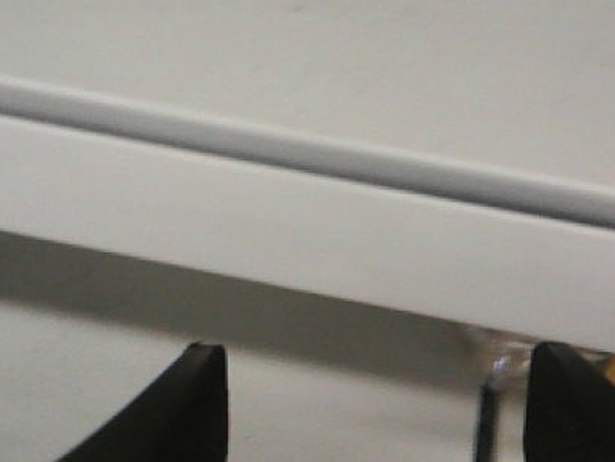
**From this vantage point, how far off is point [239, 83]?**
19 cm.

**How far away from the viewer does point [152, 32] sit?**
20 cm.

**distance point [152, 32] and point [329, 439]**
31 cm.

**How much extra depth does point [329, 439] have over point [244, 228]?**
27 cm.

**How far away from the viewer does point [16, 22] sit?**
20 cm.

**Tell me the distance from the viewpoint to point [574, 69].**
20 cm.

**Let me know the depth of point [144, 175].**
18 cm.

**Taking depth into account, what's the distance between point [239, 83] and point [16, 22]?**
6 cm.

